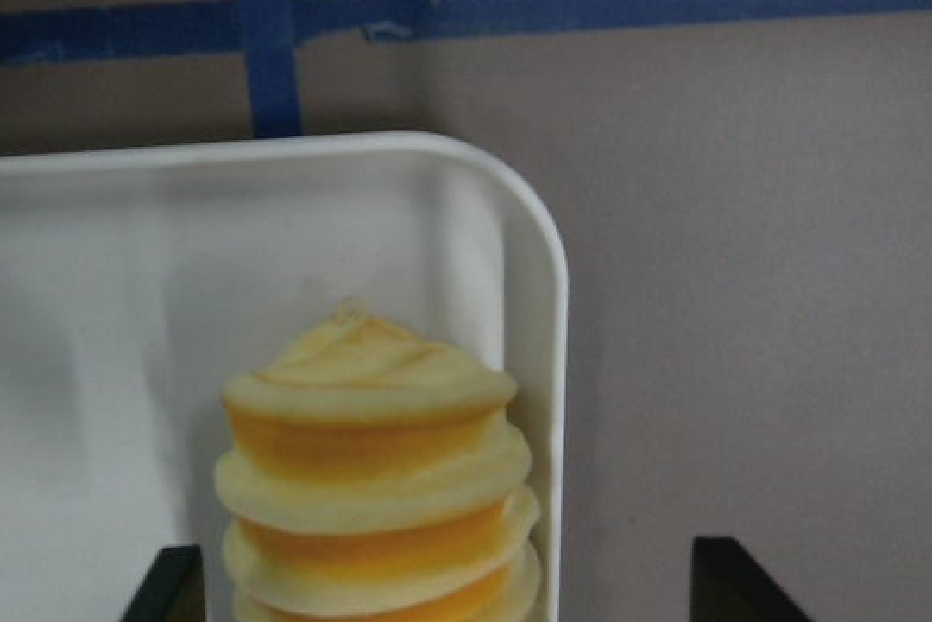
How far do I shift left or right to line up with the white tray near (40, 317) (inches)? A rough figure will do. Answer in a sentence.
The TCP must translate sideways to align with the white tray near (40, 317), by 3in to the left.
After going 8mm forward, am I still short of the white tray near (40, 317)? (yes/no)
Yes
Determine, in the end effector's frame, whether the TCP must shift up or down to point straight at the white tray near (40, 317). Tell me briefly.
Go up.
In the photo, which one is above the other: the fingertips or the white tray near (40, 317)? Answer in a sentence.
In the photo, the white tray near (40, 317) is above the fingertips.
